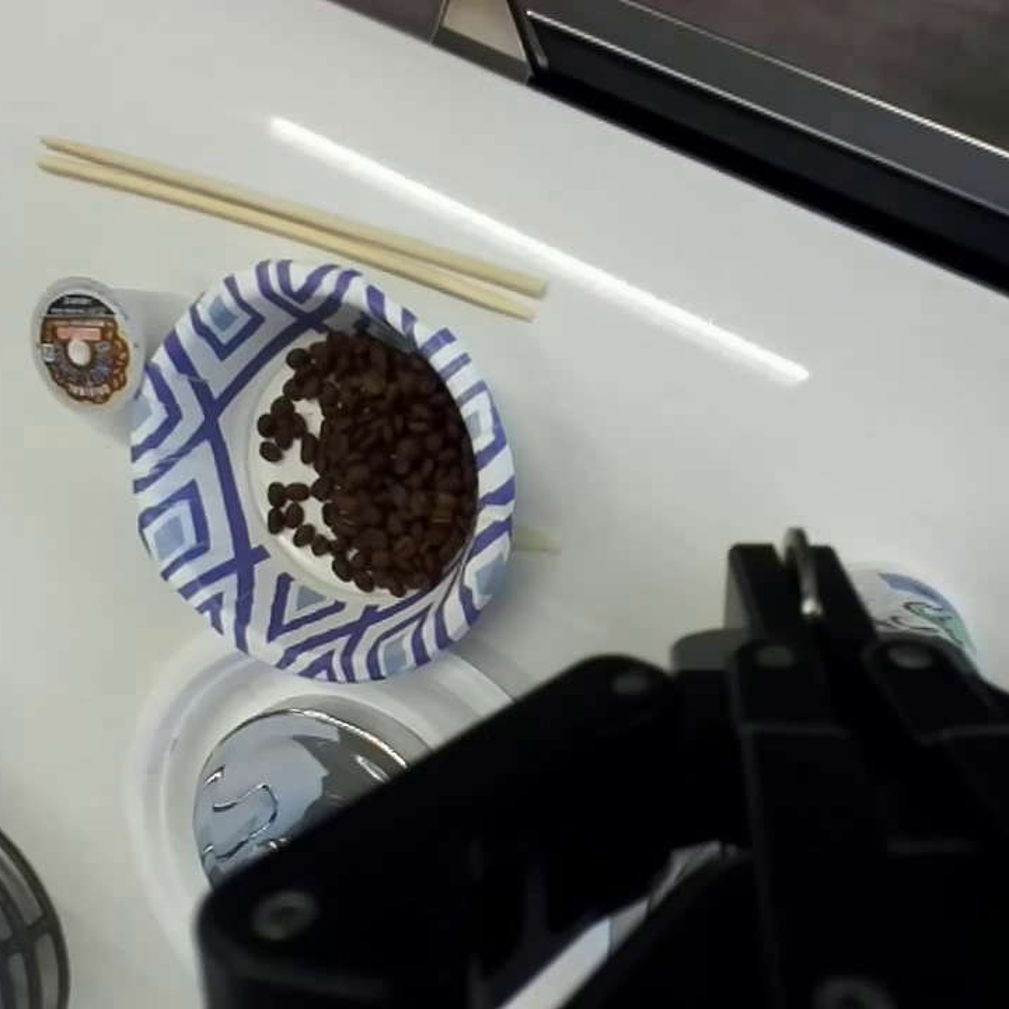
please estimate depth for the blue-and-white paper bowl 38.8 centimetres
how wide the blue-and-white paper bowl is? 14.9 centimetres
